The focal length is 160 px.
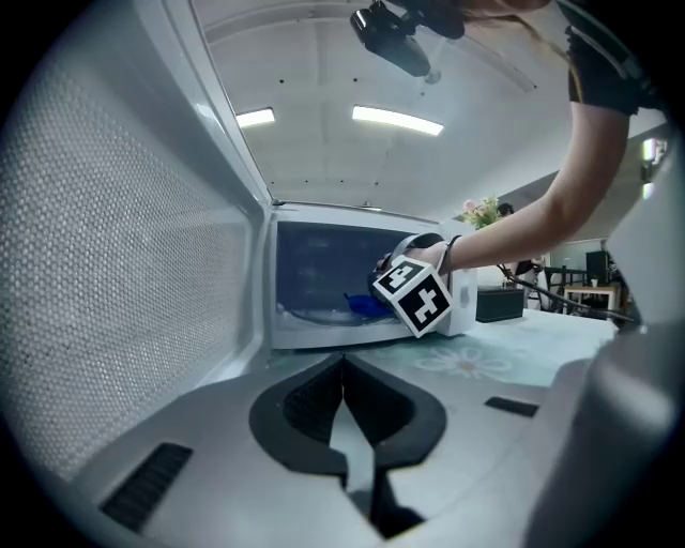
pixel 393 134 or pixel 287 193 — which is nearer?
pixel 393 134

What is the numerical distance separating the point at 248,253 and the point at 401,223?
265mm

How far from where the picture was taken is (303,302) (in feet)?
1.18

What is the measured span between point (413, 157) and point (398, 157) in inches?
14.53

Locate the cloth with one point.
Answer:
(364, 306)

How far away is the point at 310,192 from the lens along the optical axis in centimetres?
510.8

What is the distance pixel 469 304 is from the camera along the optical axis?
0.989 feet

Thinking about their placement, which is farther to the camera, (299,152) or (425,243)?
(299,152)

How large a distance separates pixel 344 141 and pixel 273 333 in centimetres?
405.7

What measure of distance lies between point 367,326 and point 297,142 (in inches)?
163.36

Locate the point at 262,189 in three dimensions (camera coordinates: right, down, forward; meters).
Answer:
(-0.097, -0.103, 0.172)

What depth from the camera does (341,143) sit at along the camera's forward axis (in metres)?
3.02

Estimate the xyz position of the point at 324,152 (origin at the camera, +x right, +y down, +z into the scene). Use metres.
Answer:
(-0.426, -2.920, 3.316)

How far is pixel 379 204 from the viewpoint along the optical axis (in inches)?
226.90

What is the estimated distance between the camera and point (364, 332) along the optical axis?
28.8cm

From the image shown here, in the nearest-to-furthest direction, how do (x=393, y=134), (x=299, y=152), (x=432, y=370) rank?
(x=432, y=370)
(x=393, y=134)
(x=299, y=152)

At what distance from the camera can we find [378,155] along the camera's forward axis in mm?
3354

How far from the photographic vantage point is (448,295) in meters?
0.18
